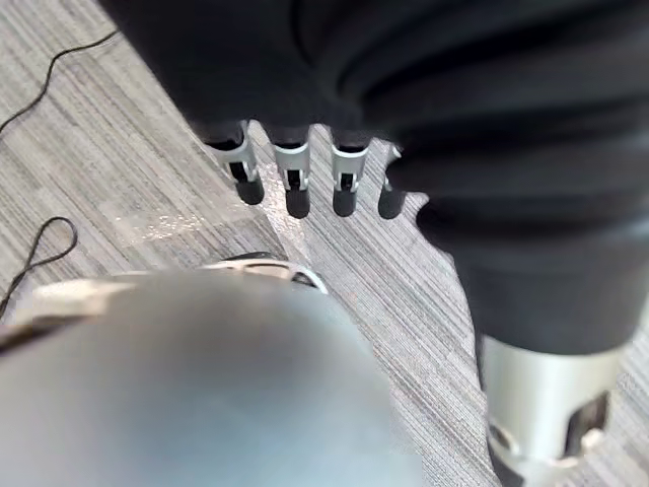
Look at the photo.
Looking at this photo, what's the depth of the spot at pixel <579, 262>?
2.4 in
Depth-wise, the spot at pixel <319, 392> or the spot at pixel <536, 353>: which comes first?
the spot at pixel <536, 353>
What's the camera-distance offset of the spot at pixel <177, 191> beyond the spot at pixel <245, 49>?
17.6 in
At what distance from the camera does the spot at pixel <240, 425> appear?
5.1 in
From where this photo was taken, how far away is the spot at pixel <187, 362>?
5.7 in
What's the straight distance from the spot at pixel <177, 191> over to the spot at pixel <579, 262>?
21.9 in
Quick check: how far is the spot at pixel <187, 362> from the spot at pixel <319, 392>?
2.8 in
